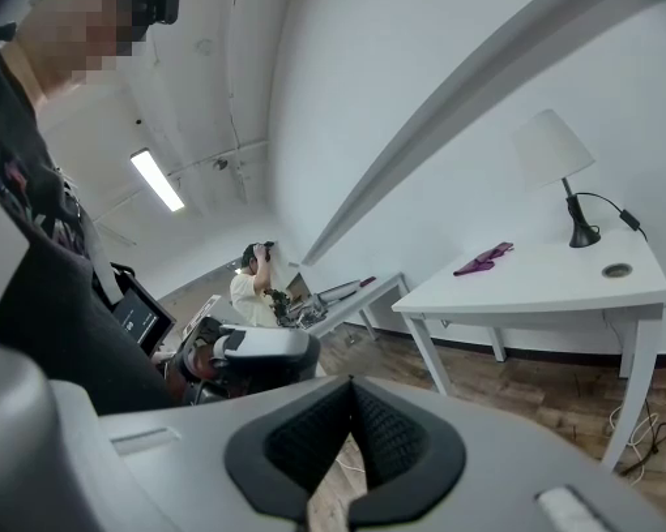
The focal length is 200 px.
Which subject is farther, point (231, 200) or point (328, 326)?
point (231, 200)

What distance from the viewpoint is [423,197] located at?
1064mm

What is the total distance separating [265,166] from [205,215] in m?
1.539

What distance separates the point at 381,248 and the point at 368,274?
0.449 m

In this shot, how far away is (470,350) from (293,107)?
2.496 m

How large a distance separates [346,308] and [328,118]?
1350 mm

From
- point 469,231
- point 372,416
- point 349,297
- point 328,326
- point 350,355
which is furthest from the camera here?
point 350,355

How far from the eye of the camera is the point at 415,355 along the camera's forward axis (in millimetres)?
1499

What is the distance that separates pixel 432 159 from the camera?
0.903 metres

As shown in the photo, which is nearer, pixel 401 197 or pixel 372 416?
pixel 372 416

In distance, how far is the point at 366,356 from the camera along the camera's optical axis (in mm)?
1982

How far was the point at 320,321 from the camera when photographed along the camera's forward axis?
1.287m

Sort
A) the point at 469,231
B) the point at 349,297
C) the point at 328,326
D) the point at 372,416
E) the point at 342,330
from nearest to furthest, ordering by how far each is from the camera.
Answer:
1. the point at 372,416
2. the point at 469,231
3. the point at 328,326
4. the point at 349,297
5. the point at 342,330

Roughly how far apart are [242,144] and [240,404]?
302.4 centimetres

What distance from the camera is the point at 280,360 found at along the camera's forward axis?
4.67 inches

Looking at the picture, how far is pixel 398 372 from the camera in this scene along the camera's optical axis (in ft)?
4.628

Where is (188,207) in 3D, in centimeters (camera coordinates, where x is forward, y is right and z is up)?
(302.9, -251.0, 103.1)

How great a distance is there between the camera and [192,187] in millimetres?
2647

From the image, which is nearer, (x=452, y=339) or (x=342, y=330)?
(x=452, y=339)

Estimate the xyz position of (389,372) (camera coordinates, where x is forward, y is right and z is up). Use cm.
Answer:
(148.4, 47.3, -90.5)

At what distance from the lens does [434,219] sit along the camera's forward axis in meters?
1.066

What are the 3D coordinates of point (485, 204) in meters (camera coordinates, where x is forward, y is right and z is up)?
(0.758, 0.708, 0.308)

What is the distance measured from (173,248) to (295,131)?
3.070m
